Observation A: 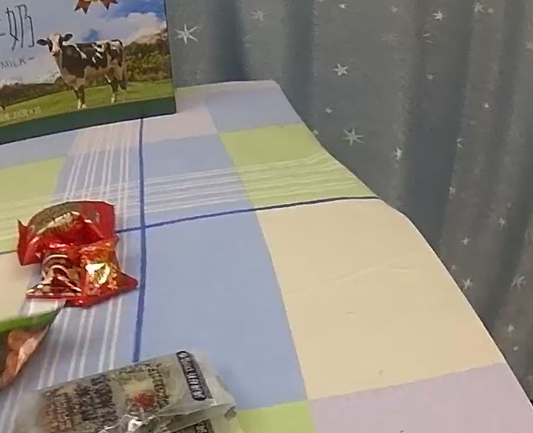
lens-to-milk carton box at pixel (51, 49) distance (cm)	53.7
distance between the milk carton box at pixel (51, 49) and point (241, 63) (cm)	31.5
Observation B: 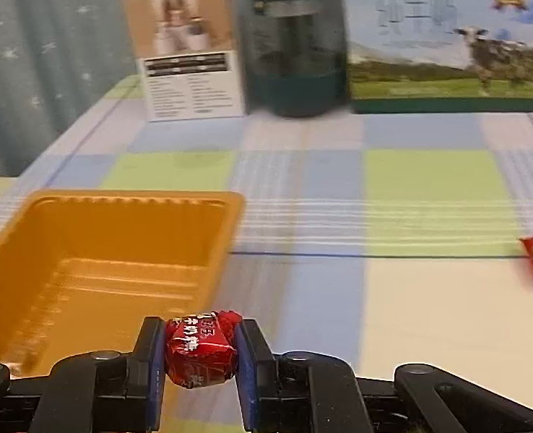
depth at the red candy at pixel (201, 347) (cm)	13.2
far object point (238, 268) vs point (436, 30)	point (436, 30)
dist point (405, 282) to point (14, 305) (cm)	33.5
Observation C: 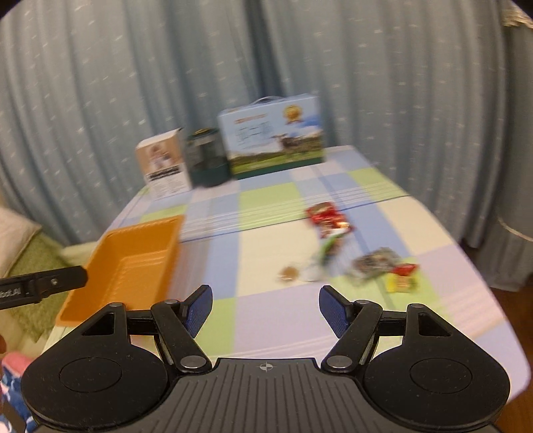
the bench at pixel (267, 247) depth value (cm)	46.0
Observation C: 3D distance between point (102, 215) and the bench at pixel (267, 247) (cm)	100.4
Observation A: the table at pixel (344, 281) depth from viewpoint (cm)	29.6
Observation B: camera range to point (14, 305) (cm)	43.3
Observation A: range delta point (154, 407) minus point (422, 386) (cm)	-3.2
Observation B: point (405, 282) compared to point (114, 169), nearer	point (405, 282)
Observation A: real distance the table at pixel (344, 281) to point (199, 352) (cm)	9.3
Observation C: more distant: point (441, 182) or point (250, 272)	point (441, 182)
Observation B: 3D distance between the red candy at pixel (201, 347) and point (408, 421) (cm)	6.3
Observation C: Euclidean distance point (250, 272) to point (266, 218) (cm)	15.8
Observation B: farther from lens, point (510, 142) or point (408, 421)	point (510, 142)
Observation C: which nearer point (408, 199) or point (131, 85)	point (408, 199)
